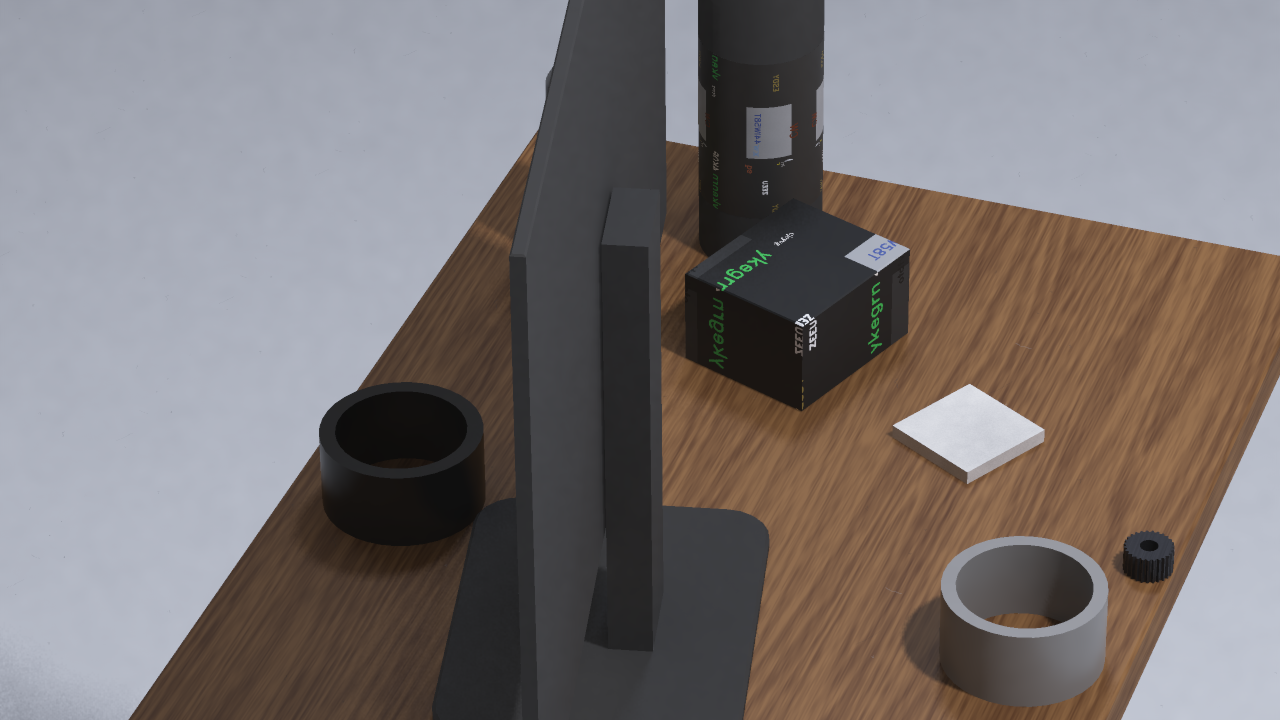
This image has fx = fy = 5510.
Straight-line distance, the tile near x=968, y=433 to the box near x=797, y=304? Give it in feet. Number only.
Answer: 0.4
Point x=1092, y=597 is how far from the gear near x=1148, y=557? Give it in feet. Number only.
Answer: 0.3
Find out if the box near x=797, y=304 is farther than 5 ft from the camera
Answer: yes
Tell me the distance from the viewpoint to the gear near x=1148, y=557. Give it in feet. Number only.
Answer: 10.2
